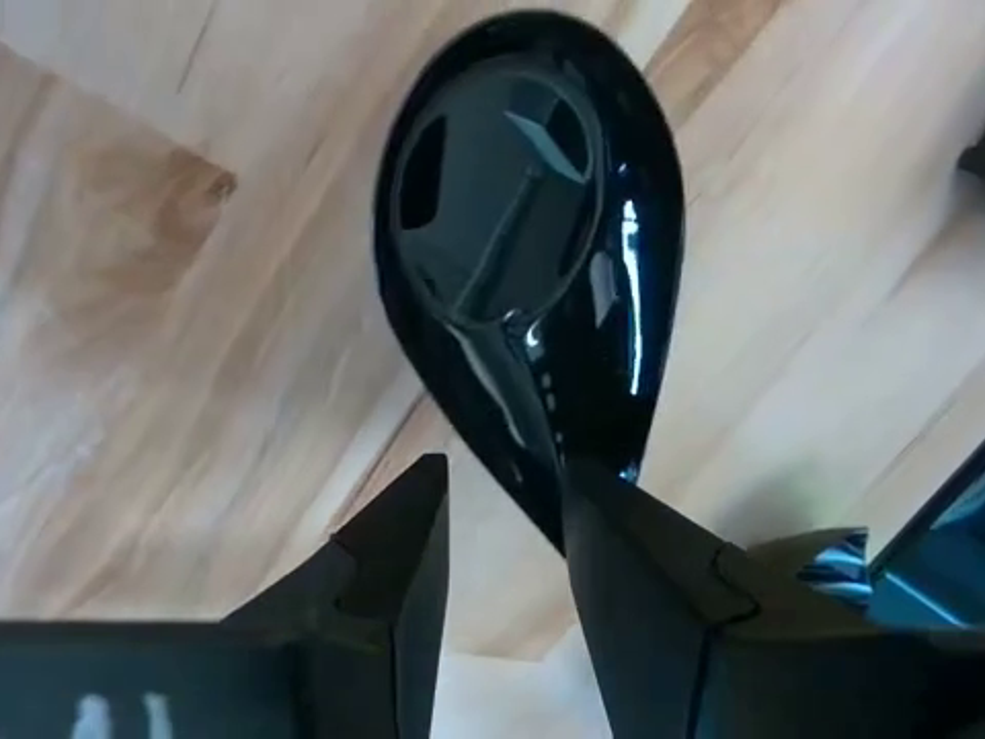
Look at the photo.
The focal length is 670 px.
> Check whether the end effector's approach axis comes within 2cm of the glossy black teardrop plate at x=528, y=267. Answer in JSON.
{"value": false}
